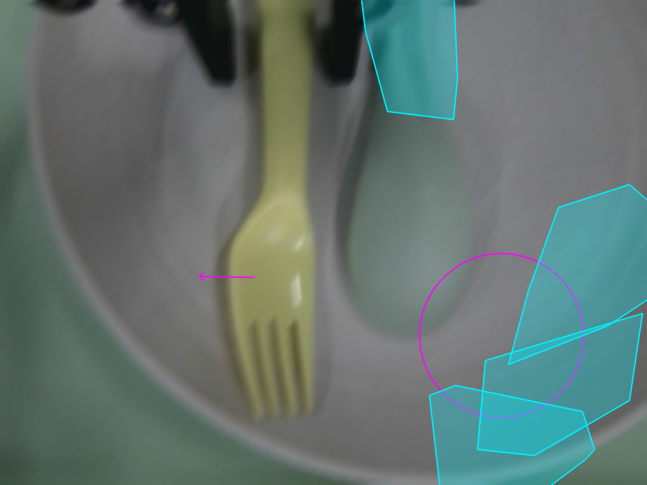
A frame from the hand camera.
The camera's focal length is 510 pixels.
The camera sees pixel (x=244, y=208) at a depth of 0.149 m.
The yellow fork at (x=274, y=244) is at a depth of 0.140 m.
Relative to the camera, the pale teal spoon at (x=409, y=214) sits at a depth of 0.145 m.
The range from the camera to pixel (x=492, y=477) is 0.119 m.
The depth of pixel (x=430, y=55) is 0.161 m.
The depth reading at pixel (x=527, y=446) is 0.124 m.
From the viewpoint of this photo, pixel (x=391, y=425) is 0.132 m away.
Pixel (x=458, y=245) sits 0.150 m from the camera.
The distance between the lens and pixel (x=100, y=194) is 0.132 m.
